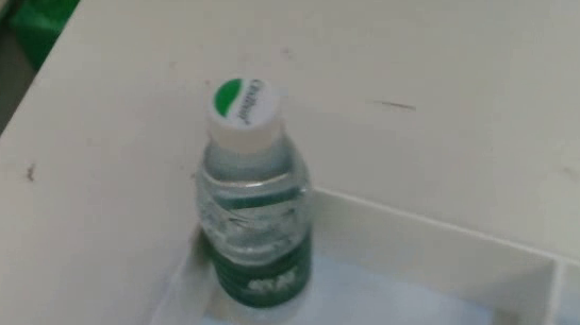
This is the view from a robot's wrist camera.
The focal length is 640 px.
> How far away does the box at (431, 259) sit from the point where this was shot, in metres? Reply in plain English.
The distance between the lens and the box at (431, 259) is 0.391 metres.
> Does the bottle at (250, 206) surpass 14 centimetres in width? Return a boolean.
false
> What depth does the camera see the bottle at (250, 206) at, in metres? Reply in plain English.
The distance between the lens and the bottle at (250, 206) is 0.303 metres.
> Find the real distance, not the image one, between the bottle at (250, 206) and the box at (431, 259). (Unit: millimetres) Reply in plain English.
Measured point to point, the bottle at (250, 206) and the box at (431, 259) are 141 millimetres apart.
